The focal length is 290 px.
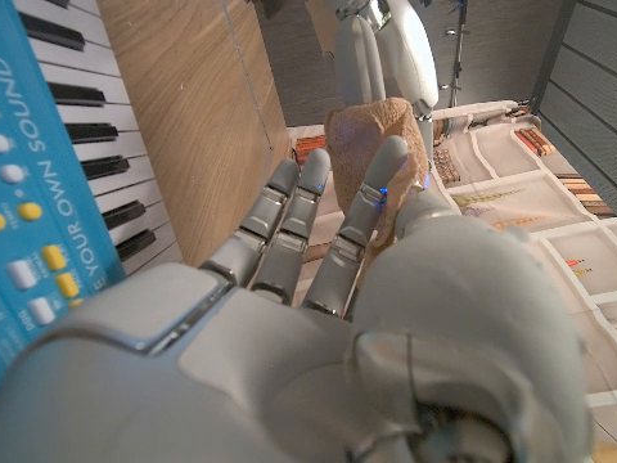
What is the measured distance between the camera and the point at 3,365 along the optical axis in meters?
0.12

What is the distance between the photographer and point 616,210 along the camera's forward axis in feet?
4.38

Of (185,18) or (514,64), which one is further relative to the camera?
(514,64)

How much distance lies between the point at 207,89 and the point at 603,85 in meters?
2.05

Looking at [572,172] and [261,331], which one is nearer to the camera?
[261,331]

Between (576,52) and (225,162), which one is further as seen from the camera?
(576,52)

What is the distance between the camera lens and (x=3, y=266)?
12.4 cm

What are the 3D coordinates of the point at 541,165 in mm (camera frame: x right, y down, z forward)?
(722, -189, 812)

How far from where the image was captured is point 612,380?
45.1 centimetres

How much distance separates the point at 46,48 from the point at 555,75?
246.3 centimetres

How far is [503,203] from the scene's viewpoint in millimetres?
755

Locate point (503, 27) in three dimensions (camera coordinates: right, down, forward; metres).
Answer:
(1.178, -1.133, 1.635)

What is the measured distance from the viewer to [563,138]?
5.468ft

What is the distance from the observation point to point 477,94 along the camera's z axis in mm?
1876

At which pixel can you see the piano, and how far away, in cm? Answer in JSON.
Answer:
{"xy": [1, 153], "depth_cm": 13.0}

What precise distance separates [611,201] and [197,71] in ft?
6.63

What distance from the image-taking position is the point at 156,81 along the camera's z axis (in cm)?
31.3

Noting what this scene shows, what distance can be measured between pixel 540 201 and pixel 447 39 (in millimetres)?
1415
